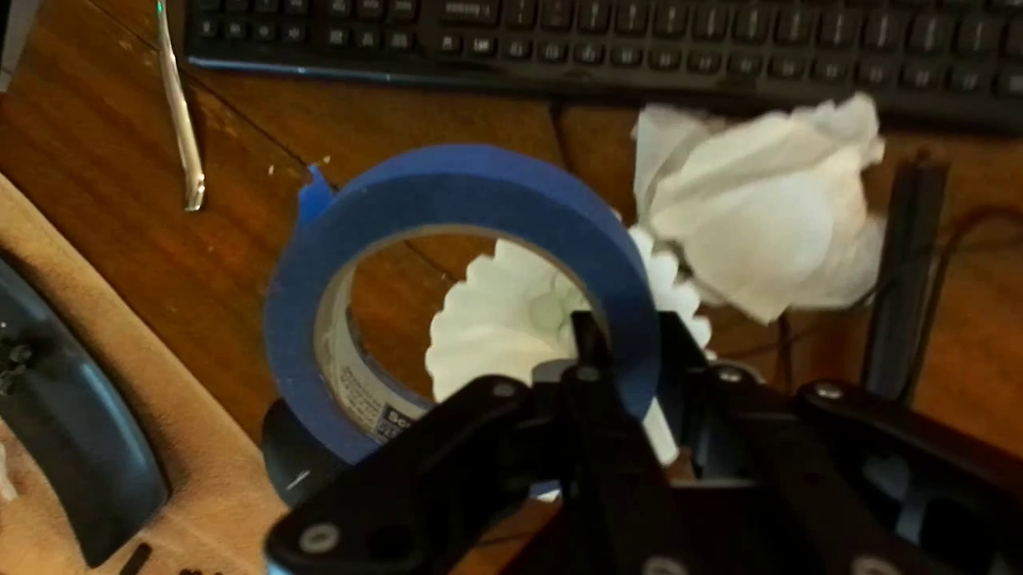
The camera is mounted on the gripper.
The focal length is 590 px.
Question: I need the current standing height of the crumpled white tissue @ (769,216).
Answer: ~4.6 centimetres

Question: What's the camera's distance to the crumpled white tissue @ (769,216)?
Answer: ~28.0 centimetres

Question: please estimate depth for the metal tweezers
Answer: ~38.6 centimetres

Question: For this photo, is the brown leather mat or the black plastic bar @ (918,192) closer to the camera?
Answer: The black plastic bar

